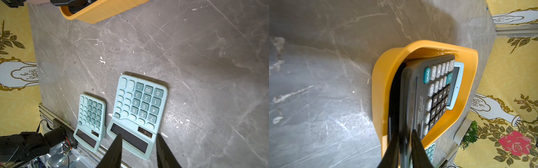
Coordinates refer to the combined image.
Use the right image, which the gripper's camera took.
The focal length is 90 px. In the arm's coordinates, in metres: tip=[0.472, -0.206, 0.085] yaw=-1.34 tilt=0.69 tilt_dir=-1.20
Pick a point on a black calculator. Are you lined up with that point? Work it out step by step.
Black calculator: at (436, 90)
Going straight down, the gripper lands at: (374, 100)
Offset right in the picture ≈ 0.066 m
Offset up in the picture ≈ 0.023 m
Picture right, in the arm's axes = (cos(yaw), sin(yaw)) = (cos(-1.34), sin(-1.34)) = (0.229, -0.973)
Picture up, in the arm's axes = (-sin(yaw), cos(yaw)) = (0.973, 0.229)
Move = offset right × picture right + offset up × picture up = 0.066 × (0.229, -0.973) + 0.023 × (0.973, 0.229) = (0.037, -0.059) m
New position = tip + move = (0.472, -0.206) + (0.037, -0.059) = (0.509, -0.265) m
Distance to move = √(0.037² + (-0.059)²) = 0.070 m
Lined up (within 0.02 m)? 0.070 ≥ 0.02, so no
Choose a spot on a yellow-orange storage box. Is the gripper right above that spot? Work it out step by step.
Yellow-orange storage box: at (385, 87)
Going straight down, the gripper lands at: (374, 100)
Offset right in the picture ≈ -0.010 m (measured parallel to the ground, though from here the point appears right of the landing spot)
Offset up in the picture ≈ 0.049 m
Picture right, in the arm's axes = (cos(yaw), sin(yaw)) = (cos(-1.34), sin(-1.34)) = (0.229, -0.973)
Picture up, in the arm's axes = (-sin(yaw), cos(yaw)) = (0.973, 0.229)
Move = offset right × picture right + offset up × picture up = -0.010 × (0.229, -0.973) + 0.049 × (0.973, 0.229) = (0.045, 0.021) m
New position = tip + move = (0.472, -0.206) + (0.045, 0.021) = (0.517, -0.185) m
Distance to move = √(0.045² + 0.021²) = 0.050 m
Lined up (within 0.02 m)? 0.050 ≥ 0.02, so no
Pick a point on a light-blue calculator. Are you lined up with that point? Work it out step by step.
Light-blue calculator: at (456, 87)
Going straight down, the gripper lands at: (374, 100)
Offset right in the picture ≈ 0.187 m
Offset up in the picture ≈ -0.016 m (measured parallel to the ground, though from here the point appears above the landing spot)
Picture right, in the arm's axes = (cos(yaw), sin(yaw)) = (cos(-1.34), sin(-1.34)) = (0.229, -0.973)
Picture up, in the arm's axes = (-sin(yaw), cos(yaw)) = (0.973, 0.229)
Move = offset right × picture right + offset up × picture up = 0.187 × (0.229, -0.973) + (-0.016) × (0.973, 0.229) = (0.027, -0.186) m
New position = tip + move = (0.472, -0.206) + (0.027, -0.186) = (0.499, -0.392) m
Distance to move = √(0.027² + (-0.186)²) = 0.188 m
Lined up (within 0.02 m)? 0.188 ≥ 0.02, so no
